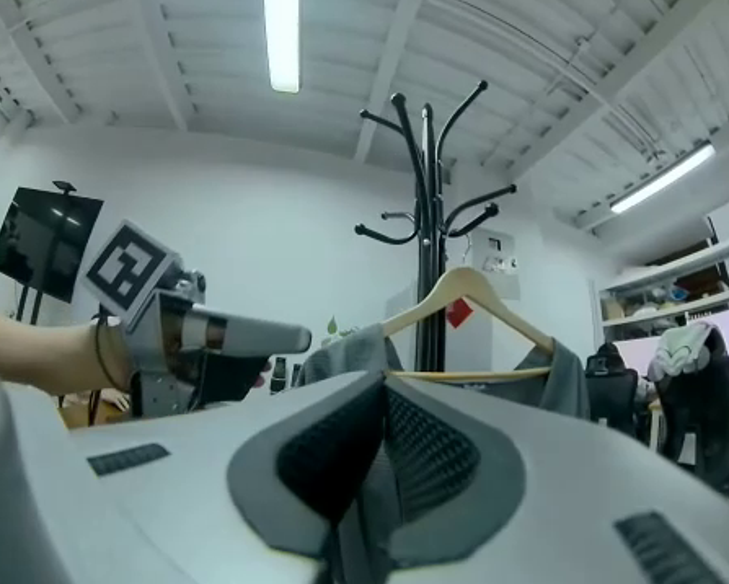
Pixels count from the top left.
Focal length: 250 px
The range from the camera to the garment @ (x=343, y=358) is 296 millimetres.
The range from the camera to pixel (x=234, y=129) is 1949 millimetres.
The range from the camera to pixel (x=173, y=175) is 1701 millimetres.
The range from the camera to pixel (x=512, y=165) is 1945 millimetres.
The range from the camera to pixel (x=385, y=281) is 1856 millimetres.
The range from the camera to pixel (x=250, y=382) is 215 millimetres.
